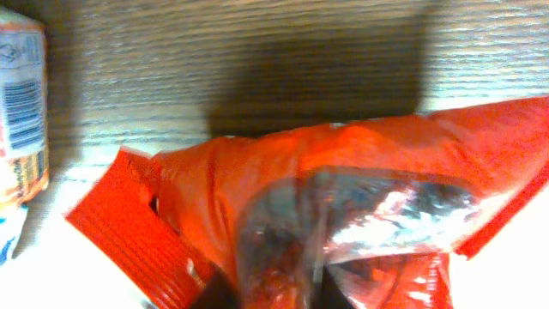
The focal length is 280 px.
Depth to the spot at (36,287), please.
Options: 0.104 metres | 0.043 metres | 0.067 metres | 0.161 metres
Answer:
0.161 metres
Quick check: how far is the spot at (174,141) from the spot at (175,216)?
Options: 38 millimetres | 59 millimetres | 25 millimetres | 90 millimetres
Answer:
38 millimetres
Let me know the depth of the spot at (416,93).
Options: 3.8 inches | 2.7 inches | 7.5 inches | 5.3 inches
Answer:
3.8 inches
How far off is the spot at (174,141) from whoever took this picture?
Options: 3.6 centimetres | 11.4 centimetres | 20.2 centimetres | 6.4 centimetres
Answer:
11.4 centimetres
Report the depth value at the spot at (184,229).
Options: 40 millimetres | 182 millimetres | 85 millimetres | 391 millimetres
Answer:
85 millimetres
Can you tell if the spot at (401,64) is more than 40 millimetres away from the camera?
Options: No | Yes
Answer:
Yes
